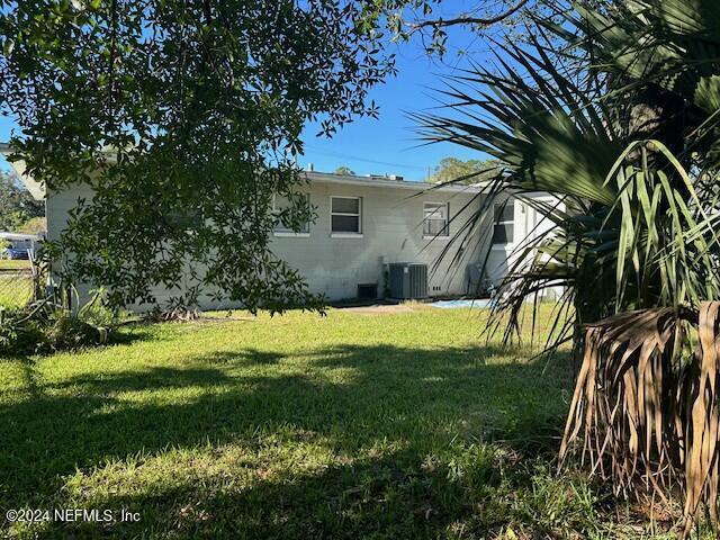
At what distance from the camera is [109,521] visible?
2.88 m

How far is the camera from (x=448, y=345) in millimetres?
8078

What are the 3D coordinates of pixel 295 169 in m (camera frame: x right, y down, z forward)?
(-0.46, -0.72, 3.76)

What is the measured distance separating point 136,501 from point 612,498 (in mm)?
2706

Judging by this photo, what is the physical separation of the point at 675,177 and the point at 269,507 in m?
2.84

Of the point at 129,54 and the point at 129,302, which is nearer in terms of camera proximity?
the point at 129,54

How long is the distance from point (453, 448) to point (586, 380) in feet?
5.10

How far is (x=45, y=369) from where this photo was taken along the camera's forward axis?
20.9ft

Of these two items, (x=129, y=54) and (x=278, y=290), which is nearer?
(x=129, y=54)

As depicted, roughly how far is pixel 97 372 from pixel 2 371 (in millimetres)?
1126

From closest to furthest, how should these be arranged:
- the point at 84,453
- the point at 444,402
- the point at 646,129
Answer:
the point at 646,129, the point at 84,453, the point at 444,402

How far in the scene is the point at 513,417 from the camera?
146 inches

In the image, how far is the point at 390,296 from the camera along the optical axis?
14359 mm

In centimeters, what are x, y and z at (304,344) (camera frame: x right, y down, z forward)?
(-84, 113, 802)

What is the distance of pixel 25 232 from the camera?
6178 centimetres

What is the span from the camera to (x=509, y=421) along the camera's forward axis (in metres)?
3.72

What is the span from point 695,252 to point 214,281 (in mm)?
2640

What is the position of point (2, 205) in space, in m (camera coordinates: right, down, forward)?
(-44.71, -8.10, 66.25)

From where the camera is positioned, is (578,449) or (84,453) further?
(84,453)

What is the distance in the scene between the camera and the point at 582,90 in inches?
124

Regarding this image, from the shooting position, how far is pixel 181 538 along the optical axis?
8.86 ft

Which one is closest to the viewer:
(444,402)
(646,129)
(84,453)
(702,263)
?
(702,263)

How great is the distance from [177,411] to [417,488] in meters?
2.60
